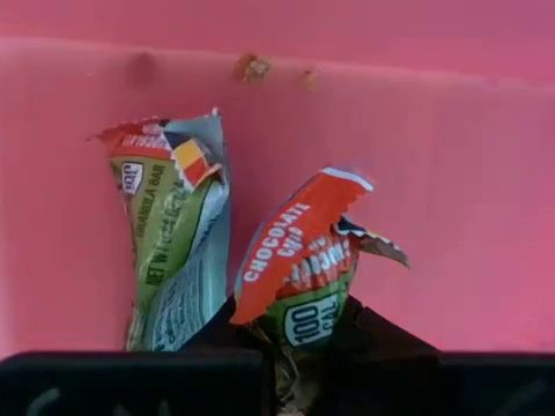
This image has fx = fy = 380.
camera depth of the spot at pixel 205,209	8 centimeters.
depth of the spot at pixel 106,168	10 centimeters.
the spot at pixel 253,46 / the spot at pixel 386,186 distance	6 centimeters.
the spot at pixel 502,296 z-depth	14 centimeters.
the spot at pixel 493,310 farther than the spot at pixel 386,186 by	2 centimeters.
